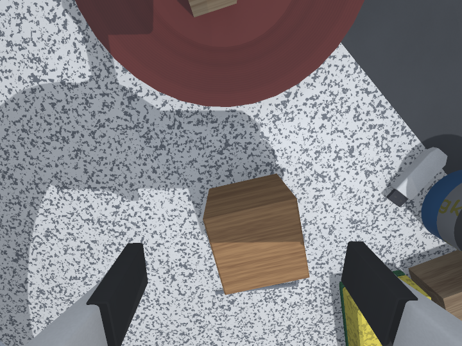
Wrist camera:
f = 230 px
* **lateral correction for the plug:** Right
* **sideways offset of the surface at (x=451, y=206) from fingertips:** Right by 15.6 centimeters
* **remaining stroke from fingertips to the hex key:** 6.6 centimeters
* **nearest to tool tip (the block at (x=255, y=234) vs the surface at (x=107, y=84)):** The block at (x=255, y=234)
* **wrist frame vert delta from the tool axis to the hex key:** Down by 8.2 centimeters
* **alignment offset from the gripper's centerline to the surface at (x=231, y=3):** Left by 0.6 centimeters, up by 14.0 centimeters
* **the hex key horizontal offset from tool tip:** Right by 3.1 centimeters
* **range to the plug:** 17.6 centimeters
